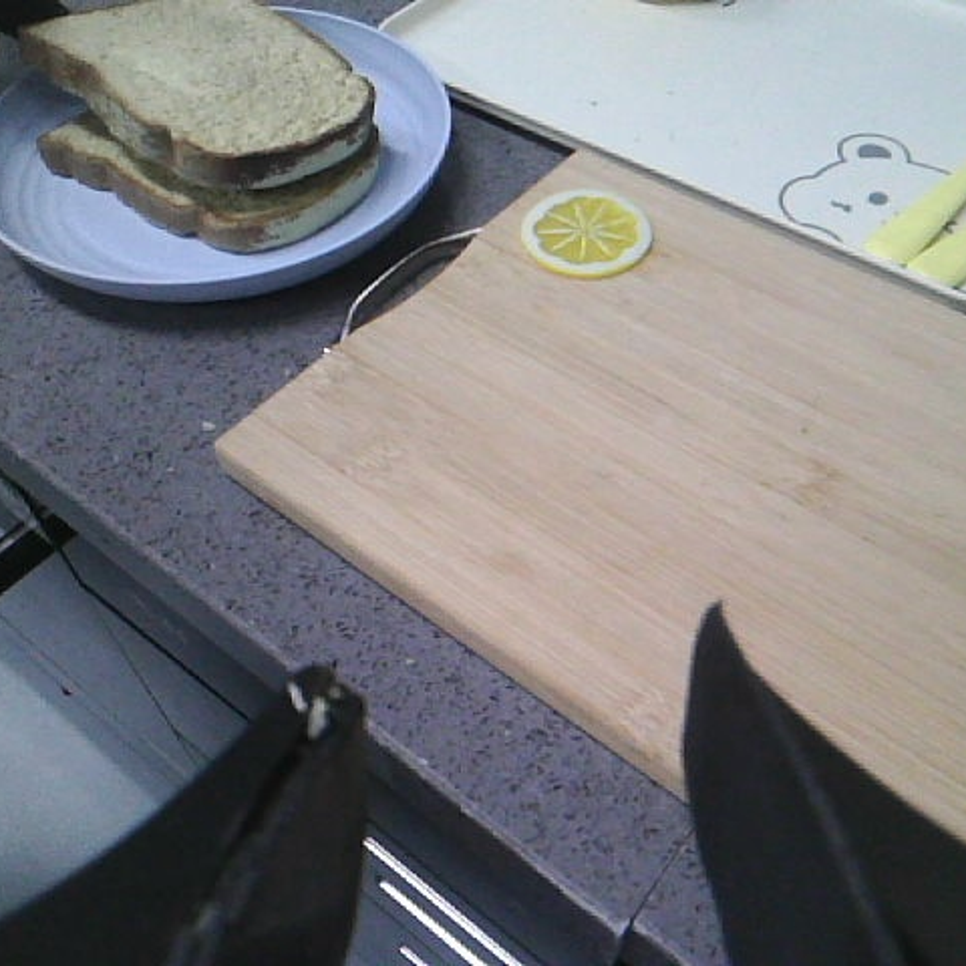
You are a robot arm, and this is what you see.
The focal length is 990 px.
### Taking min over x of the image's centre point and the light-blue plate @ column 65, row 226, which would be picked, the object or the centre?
The object.

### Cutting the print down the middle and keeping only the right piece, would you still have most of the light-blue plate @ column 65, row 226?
No.

